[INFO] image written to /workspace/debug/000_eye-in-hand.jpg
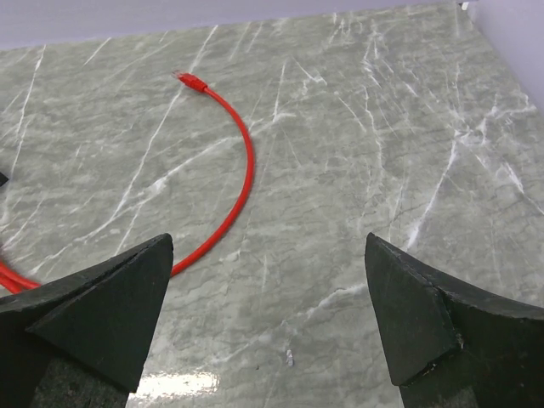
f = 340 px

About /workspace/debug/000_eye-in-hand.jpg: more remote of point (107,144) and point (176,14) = point (176,14)
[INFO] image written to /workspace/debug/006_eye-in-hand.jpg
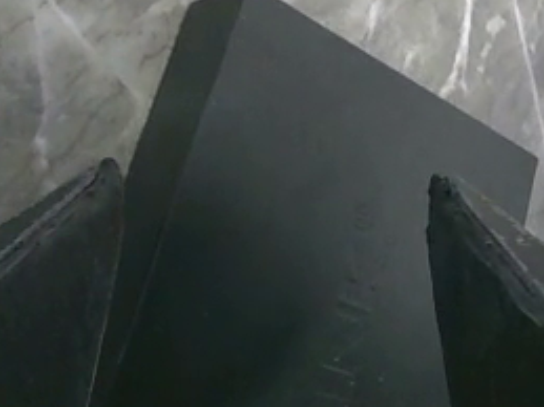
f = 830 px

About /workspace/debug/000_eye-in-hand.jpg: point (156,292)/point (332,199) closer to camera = point (156,292)
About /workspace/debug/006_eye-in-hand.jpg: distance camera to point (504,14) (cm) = 25
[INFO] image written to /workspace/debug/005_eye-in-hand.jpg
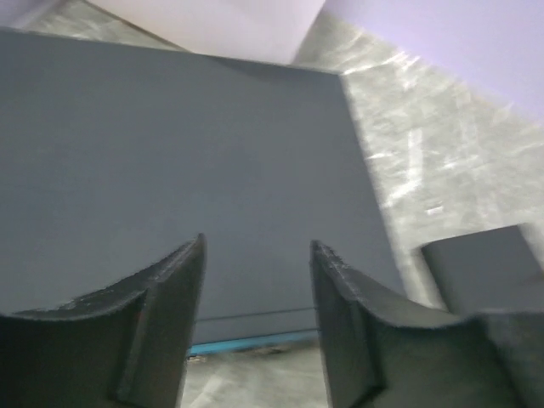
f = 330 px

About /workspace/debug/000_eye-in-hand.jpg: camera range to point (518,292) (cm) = 23
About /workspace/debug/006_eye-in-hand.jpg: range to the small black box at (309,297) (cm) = 17
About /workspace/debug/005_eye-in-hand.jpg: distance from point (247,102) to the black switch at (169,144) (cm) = 10
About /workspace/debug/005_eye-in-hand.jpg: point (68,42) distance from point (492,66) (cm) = 59
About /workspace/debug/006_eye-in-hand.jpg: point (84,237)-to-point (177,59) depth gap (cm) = 5
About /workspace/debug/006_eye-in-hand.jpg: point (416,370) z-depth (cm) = 19
